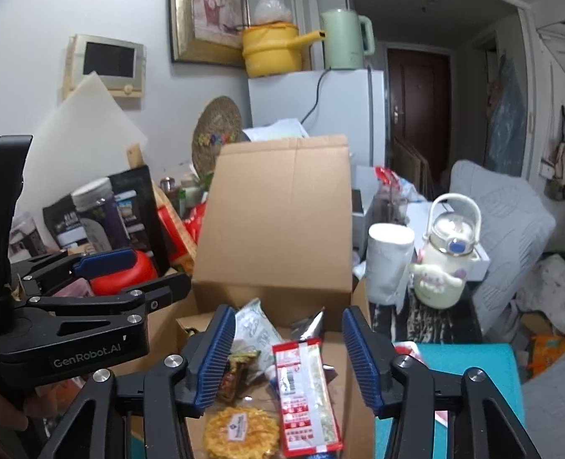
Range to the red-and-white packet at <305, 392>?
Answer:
Estimated at 230 millimeters.
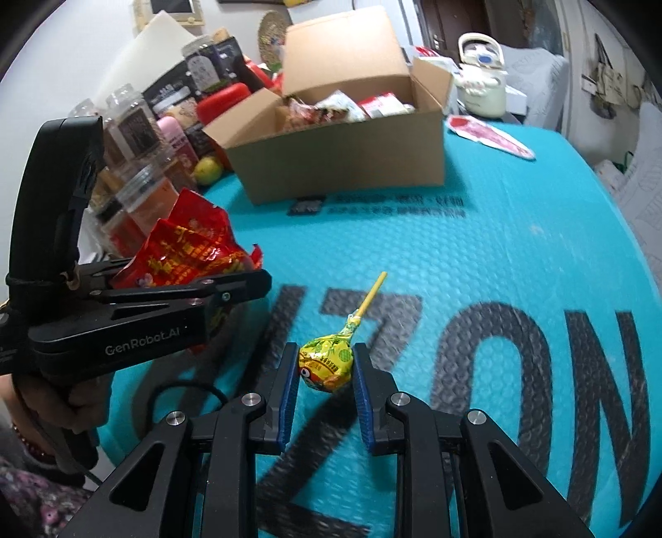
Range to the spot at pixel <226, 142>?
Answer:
Estimated at 246 millimeters.
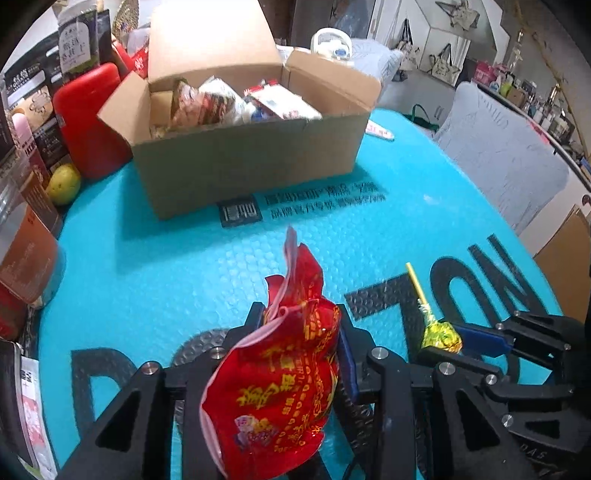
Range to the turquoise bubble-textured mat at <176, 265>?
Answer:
Estimated at 169 millimeters.
